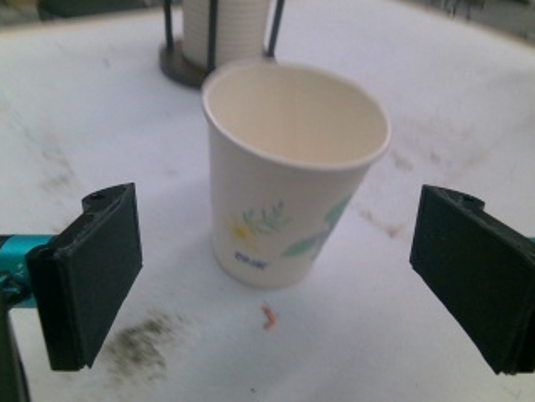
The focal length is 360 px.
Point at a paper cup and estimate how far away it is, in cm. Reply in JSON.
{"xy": [291, 176], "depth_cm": 11.4}
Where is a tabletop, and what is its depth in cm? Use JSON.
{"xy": [15, 126], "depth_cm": 24.0}
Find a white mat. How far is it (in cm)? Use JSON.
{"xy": [475, 101], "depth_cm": 34.9}
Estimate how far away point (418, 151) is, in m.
0.27
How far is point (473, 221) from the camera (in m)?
0.08
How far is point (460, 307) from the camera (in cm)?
8.5
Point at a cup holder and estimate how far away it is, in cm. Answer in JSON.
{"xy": [219, 39], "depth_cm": 28.8}
